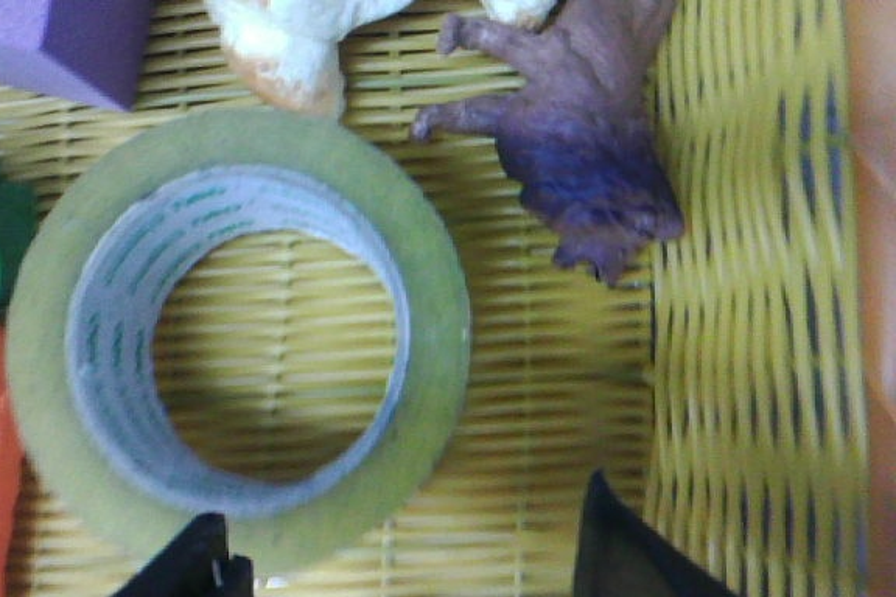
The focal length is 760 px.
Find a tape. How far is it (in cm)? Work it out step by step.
Pixel: (213, 178)
Edges: (10, 314), (468, 363)
Apparent size = sqrt((468 - 10)^2 + (363 - 314)^2) = 461 px
True size: about 11.0 cm
Distance = focal length * true size / apparent size = 760 * 11.0 / 461 = 18.1 cm
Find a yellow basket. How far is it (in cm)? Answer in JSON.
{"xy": [703, 380], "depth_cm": 20.4}
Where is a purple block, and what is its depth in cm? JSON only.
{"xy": [75, 50], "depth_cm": 20.0}
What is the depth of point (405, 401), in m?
0.180
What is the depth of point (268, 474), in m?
0.231
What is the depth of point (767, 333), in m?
0.187
